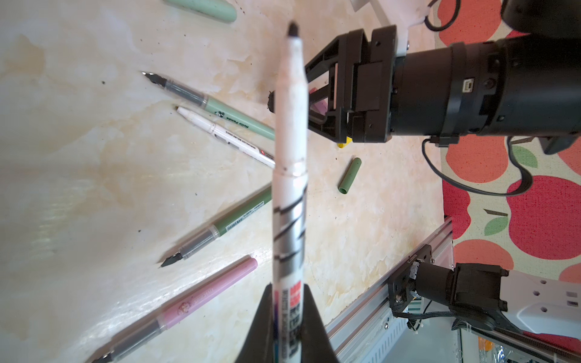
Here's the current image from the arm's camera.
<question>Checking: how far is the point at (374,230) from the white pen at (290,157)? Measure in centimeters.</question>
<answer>33.8 cm</answer>
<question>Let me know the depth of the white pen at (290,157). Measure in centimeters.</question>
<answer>5.2 cm</answer>
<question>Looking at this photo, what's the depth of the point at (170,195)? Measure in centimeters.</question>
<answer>15.8 cm</answer>
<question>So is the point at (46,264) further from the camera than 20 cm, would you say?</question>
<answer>No</answer>
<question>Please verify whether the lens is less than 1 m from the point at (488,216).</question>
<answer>Yes</answer>
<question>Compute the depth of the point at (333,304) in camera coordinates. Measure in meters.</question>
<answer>0.275 m</answer>
